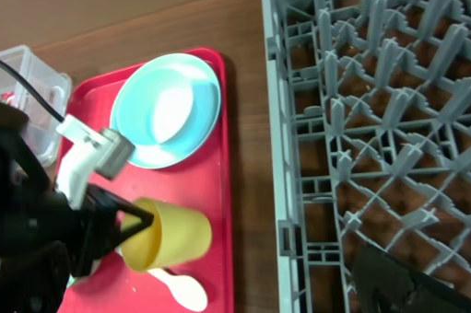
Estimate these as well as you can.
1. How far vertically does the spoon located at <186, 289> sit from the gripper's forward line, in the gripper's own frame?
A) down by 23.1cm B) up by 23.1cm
A
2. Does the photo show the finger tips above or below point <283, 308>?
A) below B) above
B
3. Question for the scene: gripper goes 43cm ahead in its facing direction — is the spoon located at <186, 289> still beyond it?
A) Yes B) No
B
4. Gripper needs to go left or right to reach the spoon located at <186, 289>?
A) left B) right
A
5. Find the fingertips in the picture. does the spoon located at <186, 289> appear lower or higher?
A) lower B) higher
A
